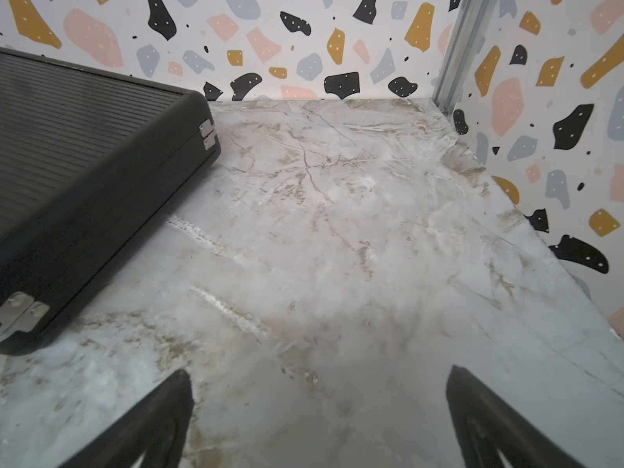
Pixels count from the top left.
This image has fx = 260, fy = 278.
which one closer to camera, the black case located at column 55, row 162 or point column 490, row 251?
the black case located at column 55, row 162
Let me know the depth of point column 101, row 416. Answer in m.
I'd say 0.147 metres.
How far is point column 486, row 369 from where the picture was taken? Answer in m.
0.161 metres from the camera.
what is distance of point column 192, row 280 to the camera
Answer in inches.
About 7.8 inches.
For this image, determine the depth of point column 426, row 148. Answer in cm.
Maybe 31.3 centimetres.
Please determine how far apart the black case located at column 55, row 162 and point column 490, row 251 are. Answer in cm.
It comes to 32.4 centimetres.
